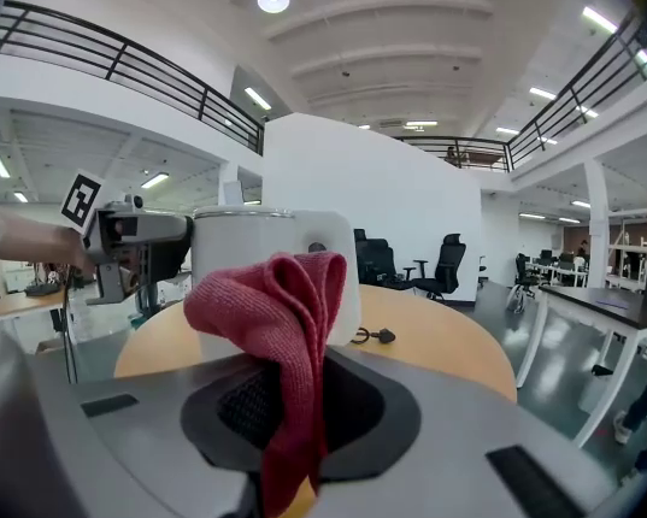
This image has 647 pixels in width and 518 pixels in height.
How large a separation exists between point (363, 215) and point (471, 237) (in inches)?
75.12

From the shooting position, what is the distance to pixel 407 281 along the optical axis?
2495 millimetres

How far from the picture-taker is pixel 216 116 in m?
2.451

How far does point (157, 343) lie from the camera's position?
31.2 cm

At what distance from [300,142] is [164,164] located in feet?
9.304

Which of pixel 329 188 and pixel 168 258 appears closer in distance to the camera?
pixel 168 258

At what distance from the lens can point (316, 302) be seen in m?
0.094

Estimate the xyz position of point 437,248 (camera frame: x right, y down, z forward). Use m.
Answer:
(1.900, -0.162, 2.821)

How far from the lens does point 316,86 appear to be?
4842mm

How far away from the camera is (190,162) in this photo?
2807 millimetres

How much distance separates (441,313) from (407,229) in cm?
261.0

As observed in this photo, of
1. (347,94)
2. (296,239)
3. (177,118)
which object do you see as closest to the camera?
(296,239)

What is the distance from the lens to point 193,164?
2.925 meters

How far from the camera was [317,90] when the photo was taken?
5.076 m

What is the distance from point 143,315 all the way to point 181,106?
316.8cm

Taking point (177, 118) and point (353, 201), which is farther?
point (353, 201)

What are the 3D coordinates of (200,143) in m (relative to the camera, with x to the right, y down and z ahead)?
(-1.801, -1.739, 2.097)

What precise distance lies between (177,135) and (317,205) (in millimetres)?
2489

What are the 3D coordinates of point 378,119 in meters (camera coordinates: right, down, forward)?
(2.426, -5.732, 6.432)

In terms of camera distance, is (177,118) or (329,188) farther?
(329,188)

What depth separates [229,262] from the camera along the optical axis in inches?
6.61

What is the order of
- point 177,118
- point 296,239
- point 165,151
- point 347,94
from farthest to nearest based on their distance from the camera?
point 347,94, point 165,151, point 177,118, point 296,239

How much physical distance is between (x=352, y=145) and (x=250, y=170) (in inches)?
79.04
